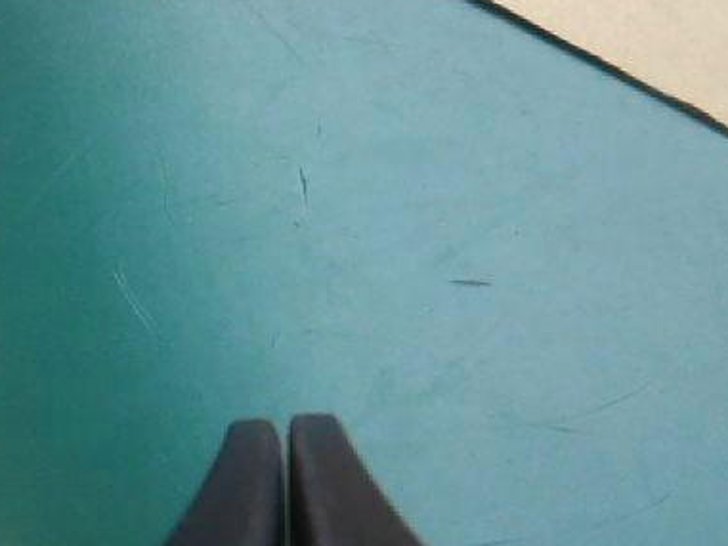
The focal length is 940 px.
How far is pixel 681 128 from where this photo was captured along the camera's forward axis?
9.77 inches

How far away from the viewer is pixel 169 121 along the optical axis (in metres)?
0.240

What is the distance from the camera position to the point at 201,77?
0.245 metres

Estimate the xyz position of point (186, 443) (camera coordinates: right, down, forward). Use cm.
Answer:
(-4.1, 3.9, 21.5)

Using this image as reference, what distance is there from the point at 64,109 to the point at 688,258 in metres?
0.160

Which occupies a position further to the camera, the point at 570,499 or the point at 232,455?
the point at 570,499

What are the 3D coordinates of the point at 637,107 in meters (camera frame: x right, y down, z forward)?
(0.069, -0.043, 0.250)

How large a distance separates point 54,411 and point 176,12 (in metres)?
0.111

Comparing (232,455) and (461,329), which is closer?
(232,455)

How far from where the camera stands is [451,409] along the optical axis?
0.221m

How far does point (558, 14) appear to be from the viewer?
255 mm

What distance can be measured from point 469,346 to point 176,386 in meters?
0.069

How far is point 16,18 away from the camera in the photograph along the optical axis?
24.7 cm

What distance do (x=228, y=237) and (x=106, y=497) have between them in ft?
0.221

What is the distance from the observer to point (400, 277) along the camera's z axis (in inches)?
9.07

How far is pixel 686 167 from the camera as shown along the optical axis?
0.804 ft

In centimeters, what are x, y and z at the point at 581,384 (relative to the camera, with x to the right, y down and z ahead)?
(5.0, 2.6, 22.5)

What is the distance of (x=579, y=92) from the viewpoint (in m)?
0.250

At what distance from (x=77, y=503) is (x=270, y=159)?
9.5 centimetres

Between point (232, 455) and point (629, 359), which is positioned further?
point (629, 359)

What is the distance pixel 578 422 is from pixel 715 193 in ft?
0.226
